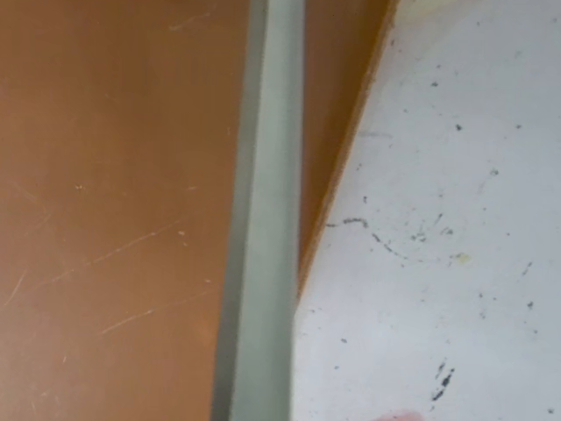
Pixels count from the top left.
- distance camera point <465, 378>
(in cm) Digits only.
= 24.2
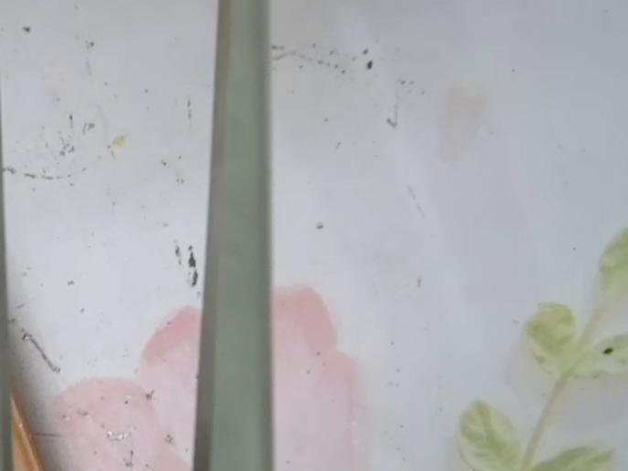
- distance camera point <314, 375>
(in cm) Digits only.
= 21.7
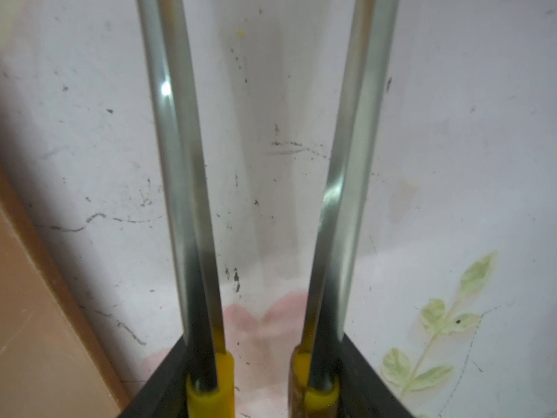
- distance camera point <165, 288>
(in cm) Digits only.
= 10.8
